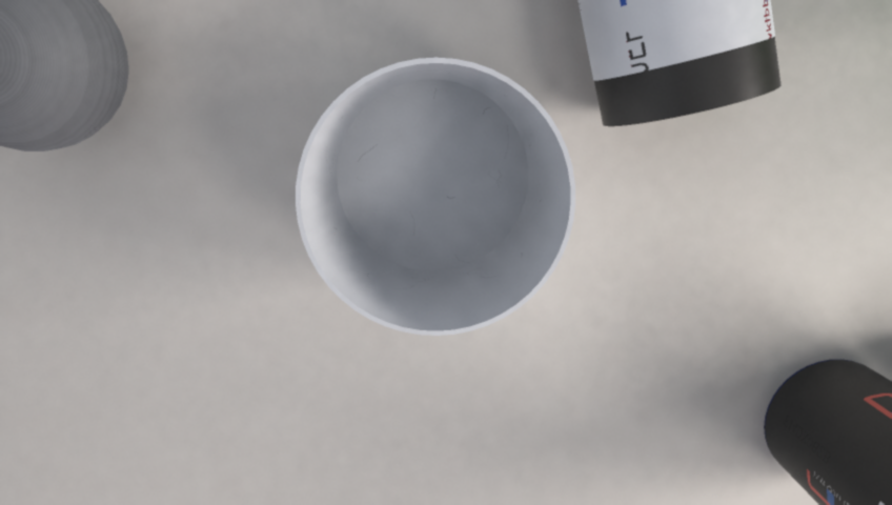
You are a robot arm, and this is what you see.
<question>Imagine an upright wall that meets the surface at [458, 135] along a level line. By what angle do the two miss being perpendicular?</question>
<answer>~0 deg</answer>
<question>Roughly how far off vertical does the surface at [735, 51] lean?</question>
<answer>~77 deg</answer>
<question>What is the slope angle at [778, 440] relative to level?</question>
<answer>~90 deg</answer>
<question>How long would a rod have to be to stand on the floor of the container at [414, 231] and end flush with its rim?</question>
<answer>~58 millimeters</answer>
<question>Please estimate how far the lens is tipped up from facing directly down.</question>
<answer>~13 deg</answer>
